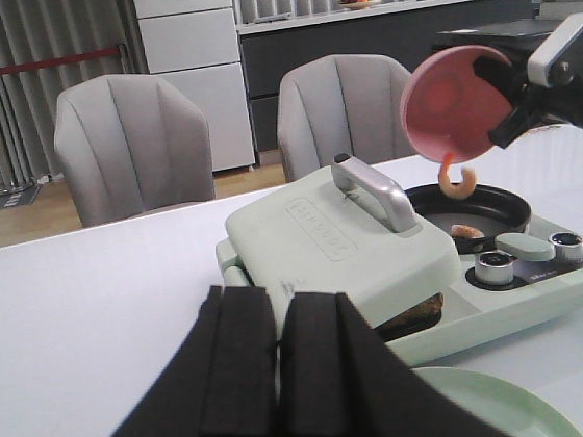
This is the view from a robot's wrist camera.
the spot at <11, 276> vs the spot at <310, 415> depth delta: 67.6 cm.
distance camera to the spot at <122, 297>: 66.3 cm.
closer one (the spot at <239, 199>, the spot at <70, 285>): The spot at <70, 285>.
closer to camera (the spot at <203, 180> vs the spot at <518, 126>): The spot at <518, 126>.
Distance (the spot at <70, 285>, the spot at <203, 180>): 107.3 cm.
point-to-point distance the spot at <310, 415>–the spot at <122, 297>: 62.9 cm.
